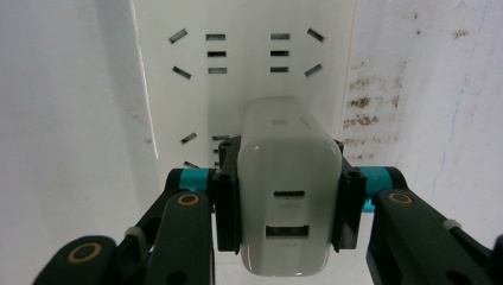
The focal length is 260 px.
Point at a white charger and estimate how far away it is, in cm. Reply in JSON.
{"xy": [291, 157], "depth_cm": 7.1}
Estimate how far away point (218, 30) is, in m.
0.099
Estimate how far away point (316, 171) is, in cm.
7.3
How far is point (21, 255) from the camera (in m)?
0.167
